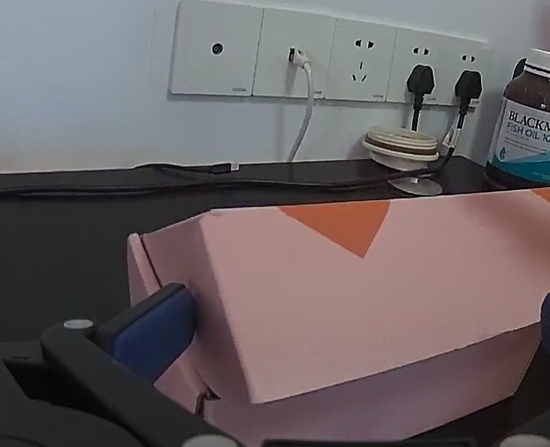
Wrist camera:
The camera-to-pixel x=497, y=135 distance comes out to 21 in.
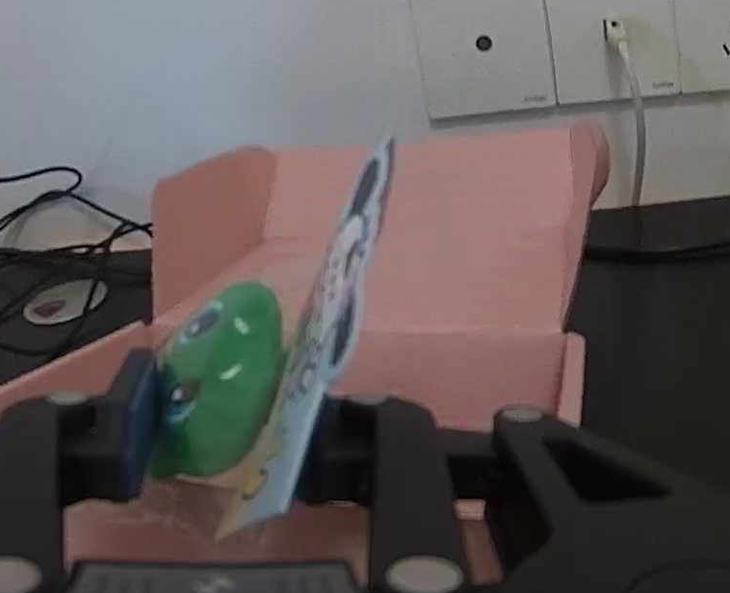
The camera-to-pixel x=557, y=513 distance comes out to 3 in.
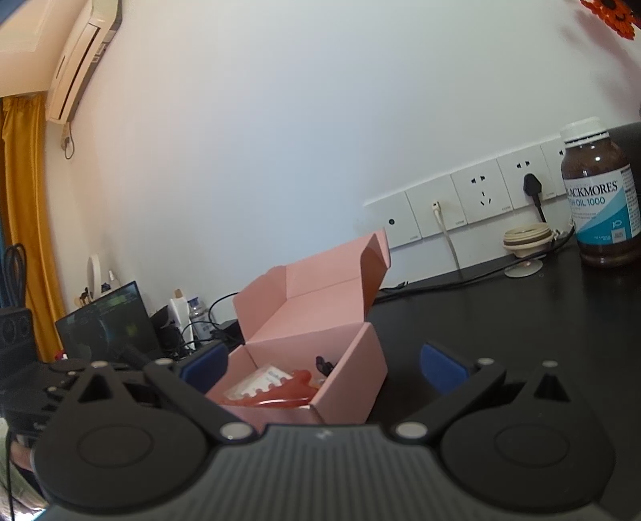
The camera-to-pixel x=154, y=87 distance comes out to 27 in.
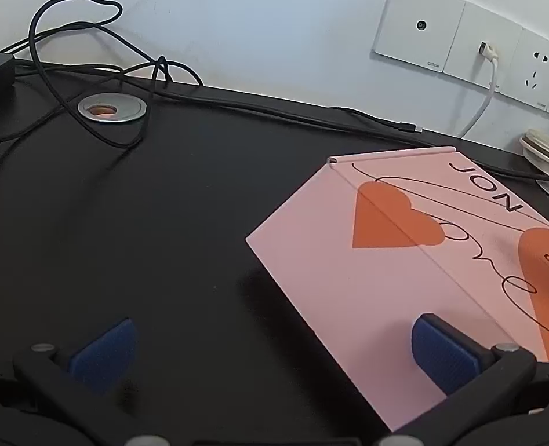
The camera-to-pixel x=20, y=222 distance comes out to 8 in.
